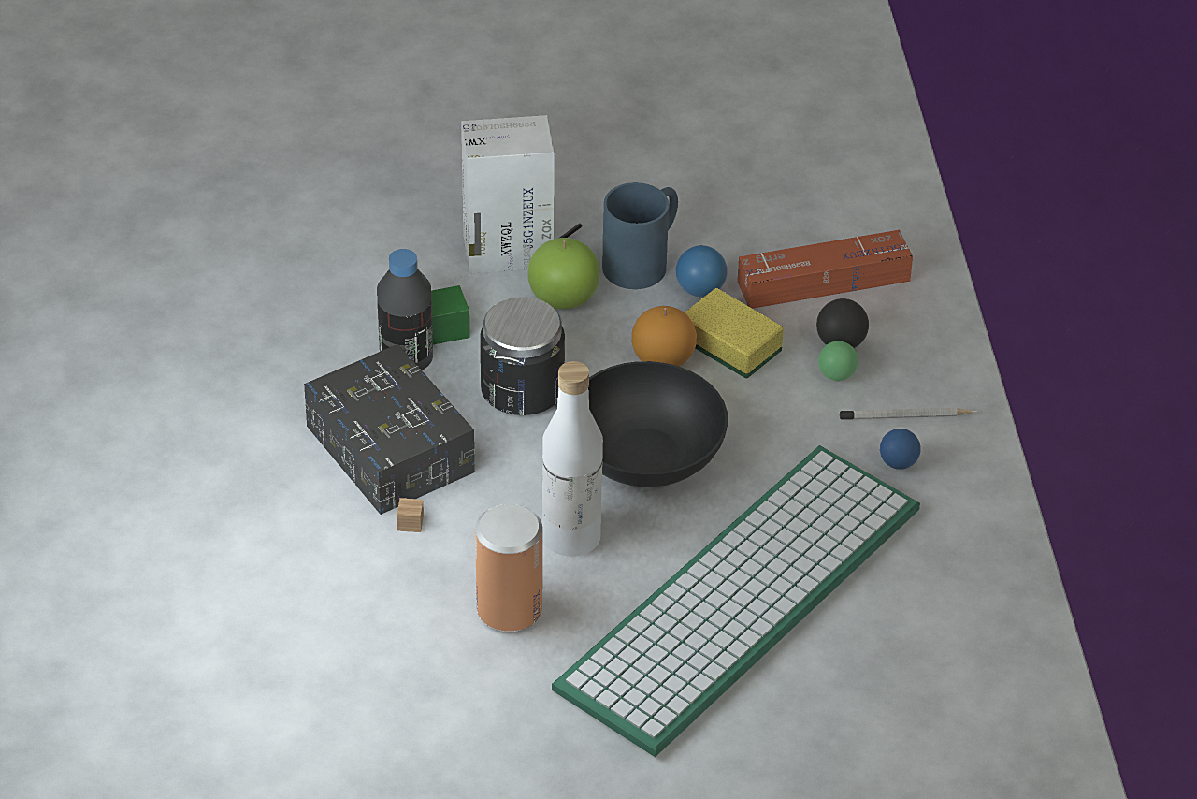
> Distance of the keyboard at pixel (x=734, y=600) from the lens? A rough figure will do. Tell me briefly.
About 3.2 metres from the camera.
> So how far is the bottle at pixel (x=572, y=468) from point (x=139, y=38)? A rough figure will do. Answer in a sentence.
My estimate is 1.0 metres.
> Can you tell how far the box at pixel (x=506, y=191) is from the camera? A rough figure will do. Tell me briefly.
3.5 metres.
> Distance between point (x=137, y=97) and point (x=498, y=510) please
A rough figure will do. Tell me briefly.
0.9 metres or so.
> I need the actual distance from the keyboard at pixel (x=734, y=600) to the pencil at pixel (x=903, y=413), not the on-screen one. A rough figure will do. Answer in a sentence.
My estimate is 0.3 metres.
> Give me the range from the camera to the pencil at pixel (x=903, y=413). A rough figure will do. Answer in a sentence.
I'd say 3.5 metres.
